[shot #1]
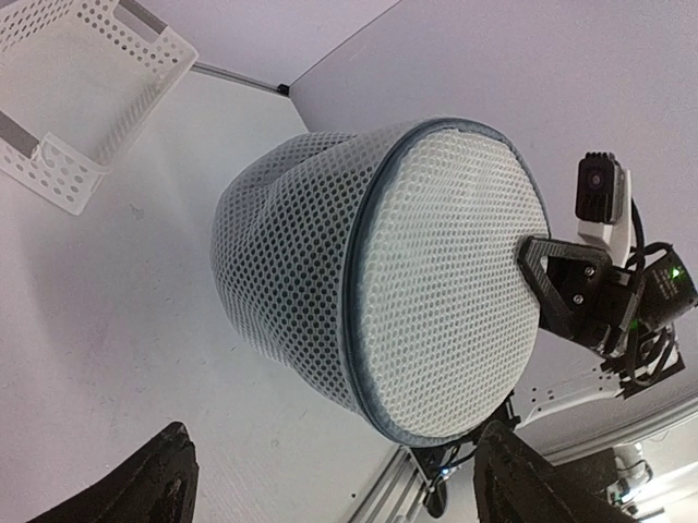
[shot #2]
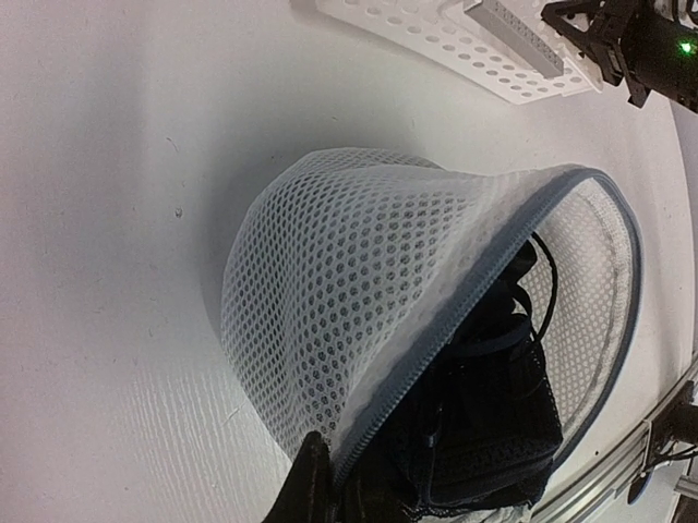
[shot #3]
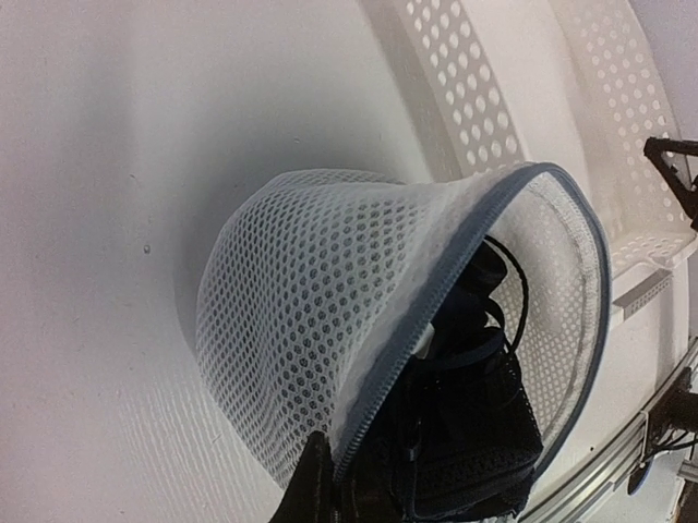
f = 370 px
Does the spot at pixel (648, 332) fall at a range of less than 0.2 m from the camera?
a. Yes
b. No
b.
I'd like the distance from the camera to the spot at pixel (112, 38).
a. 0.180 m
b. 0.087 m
a.
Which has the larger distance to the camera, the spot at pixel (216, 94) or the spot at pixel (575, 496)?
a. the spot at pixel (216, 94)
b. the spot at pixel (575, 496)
b.
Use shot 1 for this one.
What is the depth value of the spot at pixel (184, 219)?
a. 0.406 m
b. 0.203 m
a.
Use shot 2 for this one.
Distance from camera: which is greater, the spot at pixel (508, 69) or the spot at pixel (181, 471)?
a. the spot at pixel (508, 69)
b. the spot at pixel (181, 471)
a.
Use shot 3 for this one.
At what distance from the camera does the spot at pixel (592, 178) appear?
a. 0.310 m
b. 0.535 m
a.
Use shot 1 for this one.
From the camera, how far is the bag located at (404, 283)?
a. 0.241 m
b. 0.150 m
b.
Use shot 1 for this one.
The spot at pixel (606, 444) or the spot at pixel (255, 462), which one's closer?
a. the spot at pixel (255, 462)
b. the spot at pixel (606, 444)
a.
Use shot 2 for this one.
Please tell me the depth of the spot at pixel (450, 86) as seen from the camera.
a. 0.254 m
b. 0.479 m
a.
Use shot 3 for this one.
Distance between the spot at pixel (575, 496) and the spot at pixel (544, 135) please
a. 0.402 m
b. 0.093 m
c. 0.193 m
a.
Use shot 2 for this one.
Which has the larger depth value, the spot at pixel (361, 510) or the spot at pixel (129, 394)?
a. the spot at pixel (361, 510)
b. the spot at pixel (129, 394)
b.
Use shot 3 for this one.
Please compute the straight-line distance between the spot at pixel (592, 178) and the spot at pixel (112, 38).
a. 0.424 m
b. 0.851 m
a.
